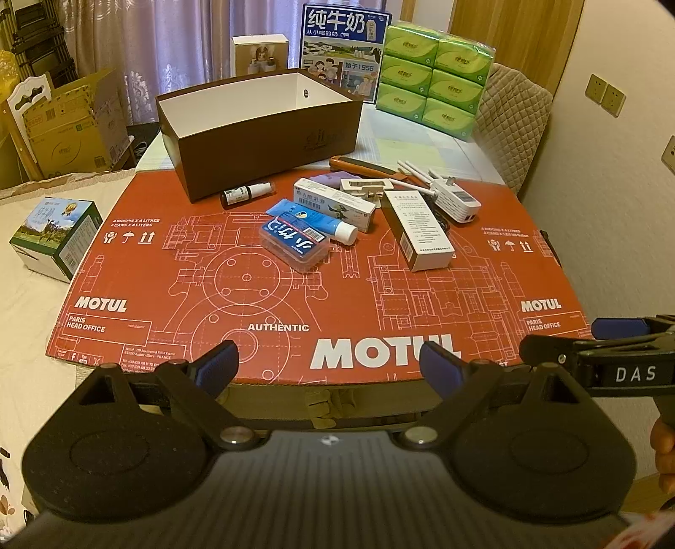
Question: Checking: how far is the surface at (x=355, y=9) from my camera right now?
(1) 0.304 metres
(2) 0.589 metres
(3) 1.143 metres
(4) 0.156 metres
Answer: (2)

Question: So is the surface at (x=121, y=315) further from the camera than 0.2 metres, would you say?
(1) Yes
(2) No
Answer: (1)

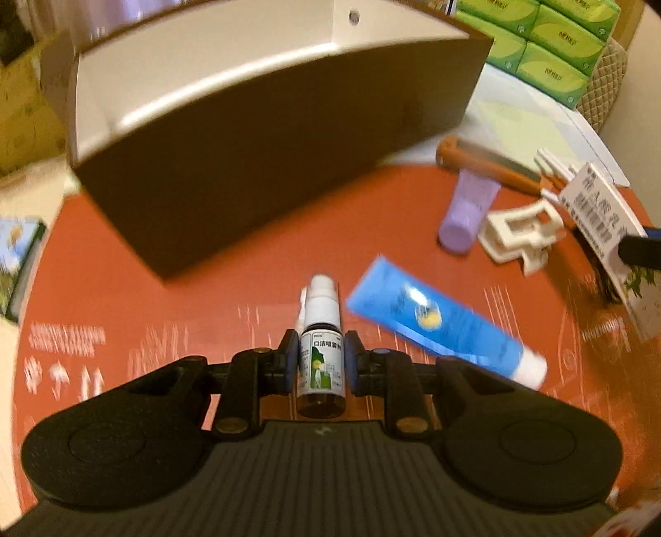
Question: Checking: how far is the surface at (x=526, y=70) from my camera right now?
(1) 0.371 metres
(2) 0.745 metres
Answer: (1)

Question: So is the surface at (x=472, y=220) further from the camera than 0.49 metres, would you say?
(1) No
(2) Yes
Answer: (1)

